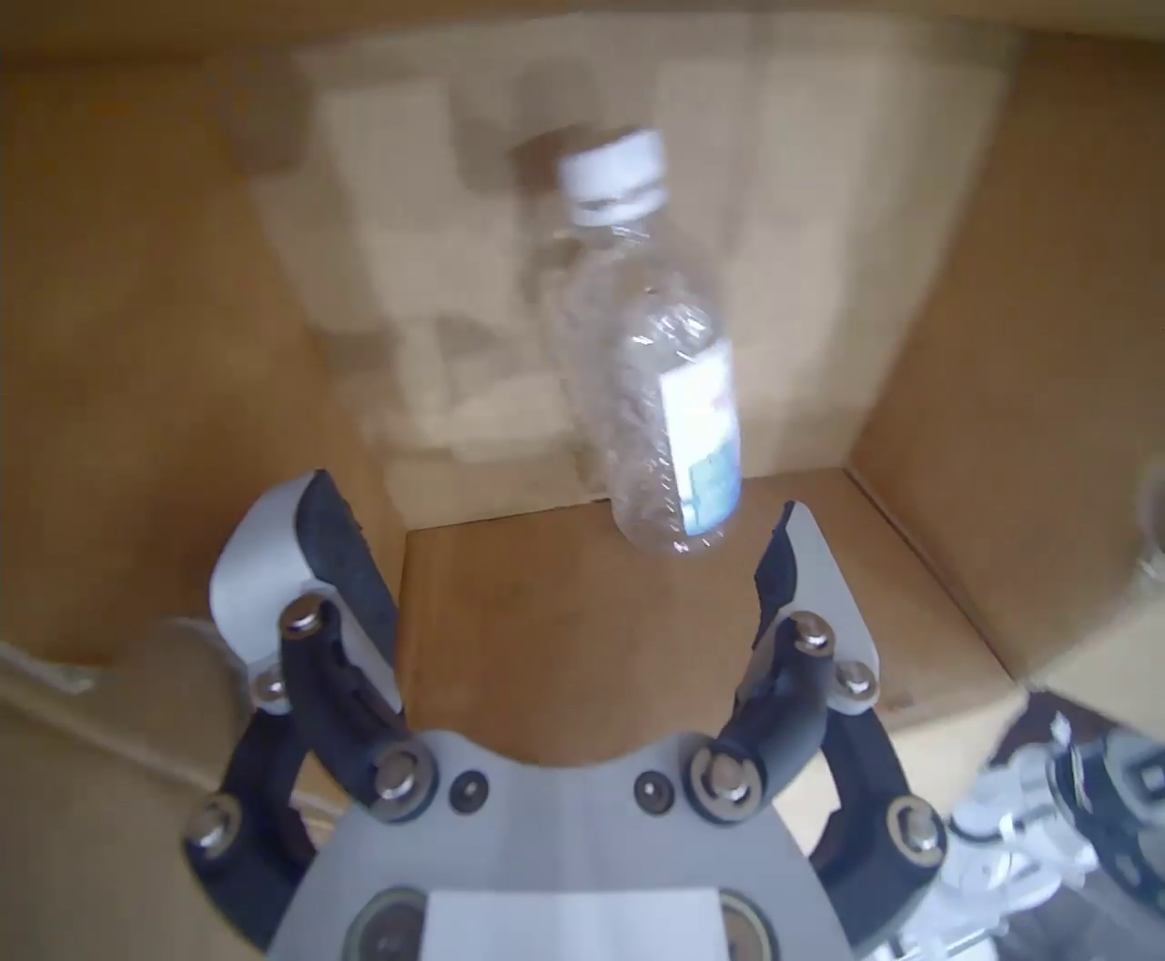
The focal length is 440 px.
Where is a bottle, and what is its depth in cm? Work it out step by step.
Pixel: (644, 348)
Edge pixels: (565, 368), (719, 325)
Size in the image = √((719 − 565)² + (368 − 325)²) = 160 px
True size ≈ 5.8 cm
Depth = focal length × true size ÷ size in the image = 440 × 5.8 ÷ 160 = 15.9 cm
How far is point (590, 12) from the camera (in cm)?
12.2
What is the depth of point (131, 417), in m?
0.09
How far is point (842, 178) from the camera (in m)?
0.17
